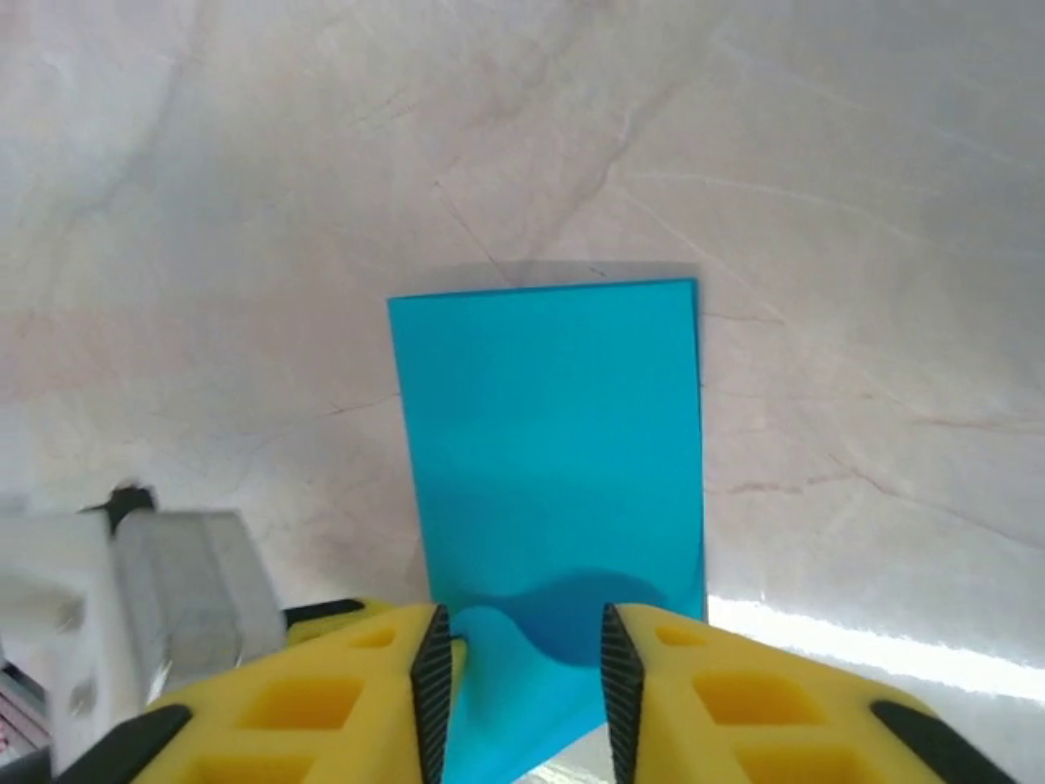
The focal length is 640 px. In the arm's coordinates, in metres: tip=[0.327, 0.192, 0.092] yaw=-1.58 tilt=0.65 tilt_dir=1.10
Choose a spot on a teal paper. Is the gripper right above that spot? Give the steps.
Teal paper: pixel (552, 399)
Where the gripper would land: (709, 482)
Error right in the image: about -0.045 m
Error up in the image: about 0.016 m
Image right, in the arm's axes = (cos(yaw), sin(yaw)) = (cos(-1.58), sin(-1.58)) = (-0.009, -1.000)
Image up, in the arm's axes = (-sin(yaw), cos(yaw)) = (1.000, -0.009)
Move = error right * image right + error up * image up = -0.045 * (-0.009, -1.000) + 0.016 * (1.000, -0.009) = (0.016, 0.045) m
New position = tip + move = (0.327, 0.192) + (0.016, 0.045) = (0.343, 0.237) m
Length of the move = sqrt(0.016^2 + 0.045^2) = 0.048 m
Lined up (within 0.02 m)? 0.048 >= 0.02, so no
